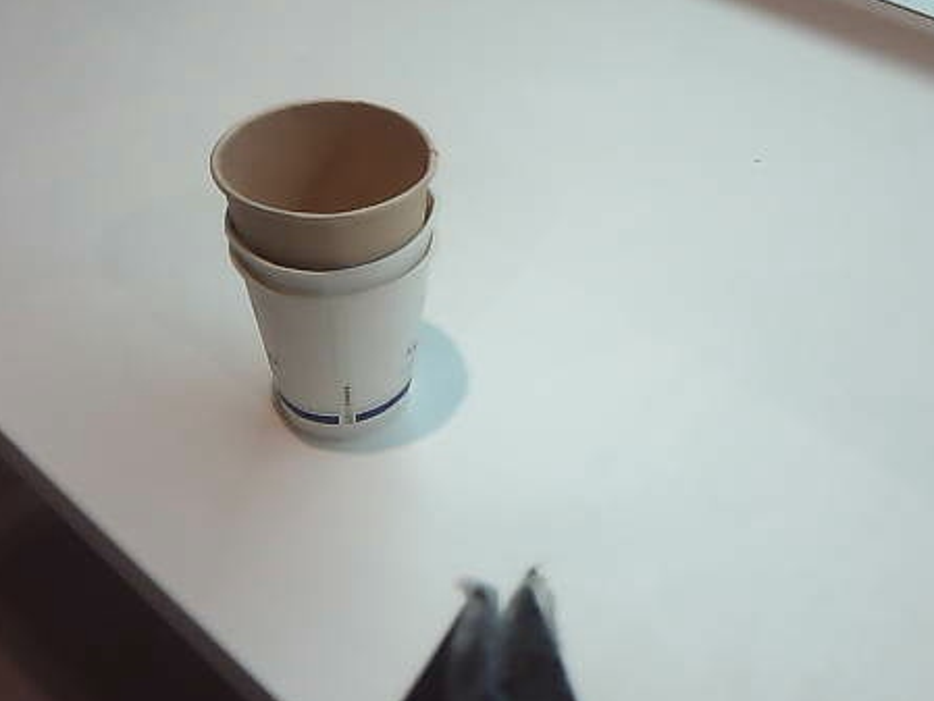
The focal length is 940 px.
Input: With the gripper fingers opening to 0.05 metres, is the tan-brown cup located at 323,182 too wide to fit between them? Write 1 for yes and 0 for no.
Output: 1
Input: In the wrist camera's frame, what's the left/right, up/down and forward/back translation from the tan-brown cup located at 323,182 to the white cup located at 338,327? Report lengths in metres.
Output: 0.015 to the right; 0.053 down; 0.035 back
